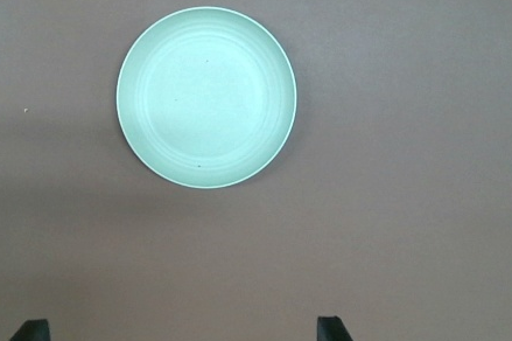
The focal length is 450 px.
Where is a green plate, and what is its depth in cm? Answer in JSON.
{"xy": [207, 97], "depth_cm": 59.1}
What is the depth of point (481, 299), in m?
0.642
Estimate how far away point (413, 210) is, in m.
0.621
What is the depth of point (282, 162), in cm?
61.0
